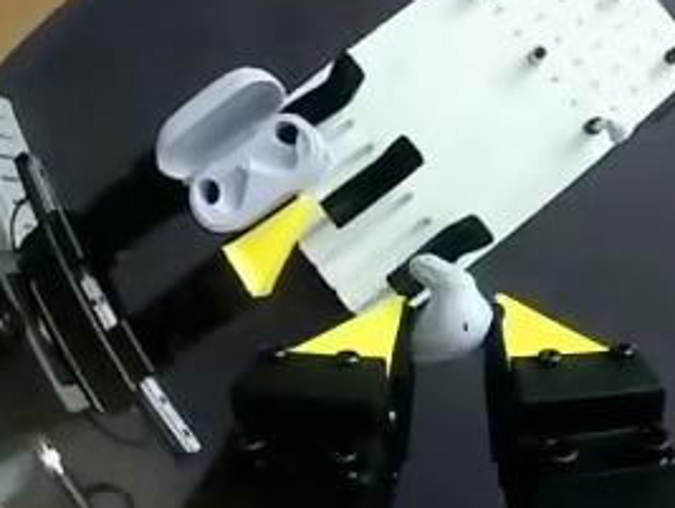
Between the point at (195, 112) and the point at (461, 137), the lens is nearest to the point at (195, 112).
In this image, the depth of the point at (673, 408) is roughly 33 cm.
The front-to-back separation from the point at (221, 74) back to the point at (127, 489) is 7 cm.
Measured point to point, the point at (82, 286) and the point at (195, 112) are 9 cm apart.
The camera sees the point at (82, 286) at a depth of 19 cm.
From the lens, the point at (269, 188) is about 17 cm away.
